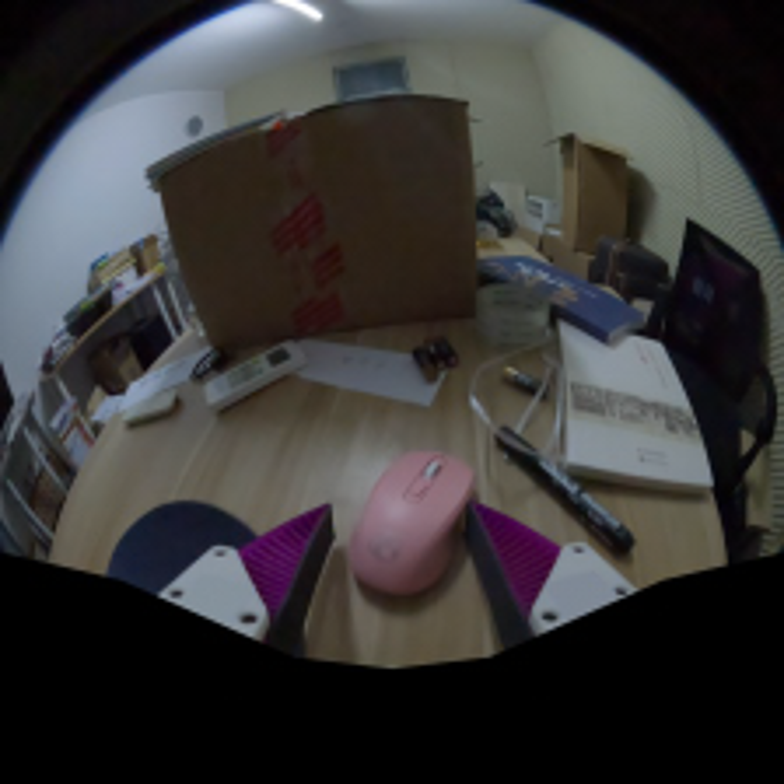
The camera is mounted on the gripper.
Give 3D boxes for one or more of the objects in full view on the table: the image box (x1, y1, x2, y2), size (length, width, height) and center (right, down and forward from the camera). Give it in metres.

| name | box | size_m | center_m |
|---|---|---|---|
| pink computer mouse | [346, 452, 472, 595] | [0.090, 0.053, 0.051] | [0.014, 0.084, 0.174] |
| black marker pen | [497, 427, 634, 553] | [0.143, 0.018, 0.016] | [0.127, 0.075, 0.189] |

